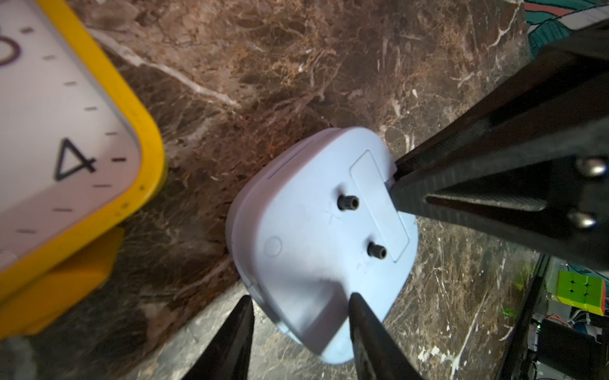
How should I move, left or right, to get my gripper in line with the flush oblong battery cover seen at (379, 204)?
right
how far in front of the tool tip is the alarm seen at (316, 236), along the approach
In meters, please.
0.007 meters
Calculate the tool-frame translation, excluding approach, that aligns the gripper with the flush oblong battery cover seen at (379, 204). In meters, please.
0.040 meters to the right / 0.031 meters up
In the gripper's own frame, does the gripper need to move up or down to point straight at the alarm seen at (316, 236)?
up
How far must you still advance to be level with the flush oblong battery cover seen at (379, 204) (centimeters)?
3.0 centimeters
